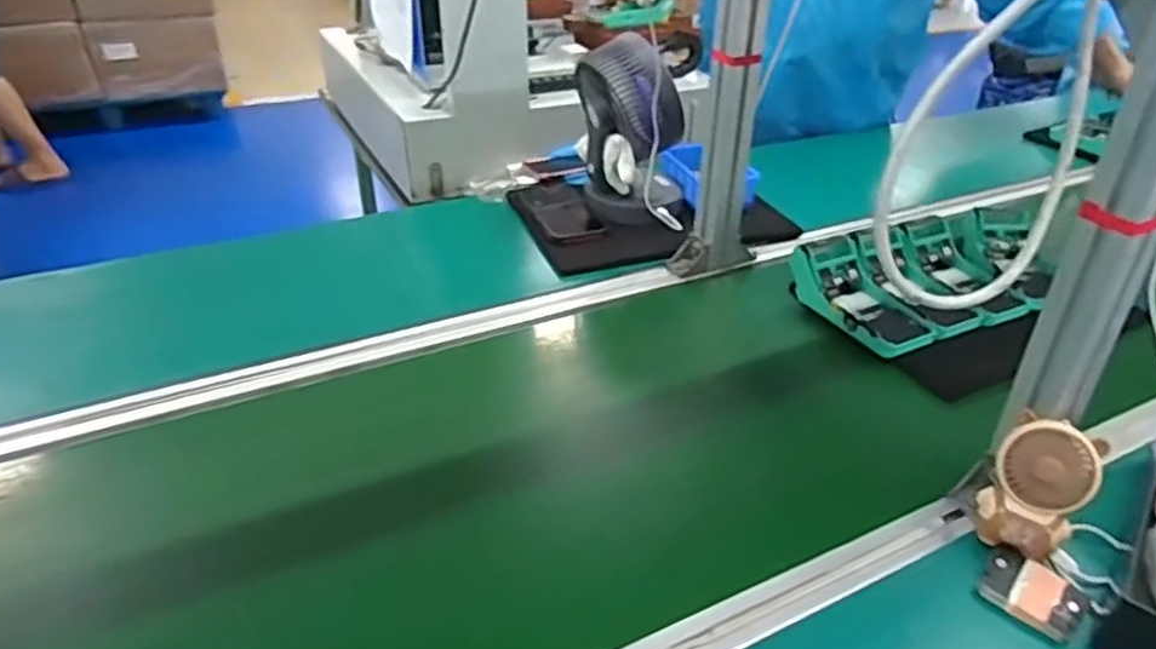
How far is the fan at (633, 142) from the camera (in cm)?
101.1
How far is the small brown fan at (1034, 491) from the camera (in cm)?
59.3
